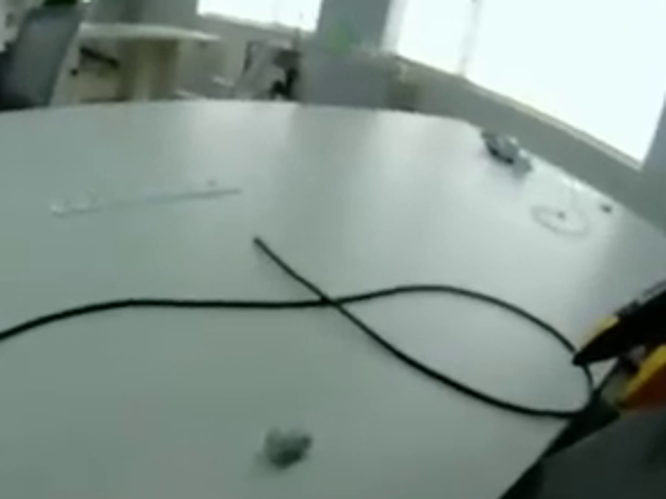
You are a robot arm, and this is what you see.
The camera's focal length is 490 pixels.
true distance pixel (x=602, y=190) to pixel (x=590, y=222) ... 1.0 m
distance from camera to pixel (x=368, y=88) ... 1.7 m
farthest of pixel (x=590, y=222) and pixel (x=8, y=287) ... pixel (x=590, y=222)
pixel (x=176, y=47) camera distance ... 3.0 m
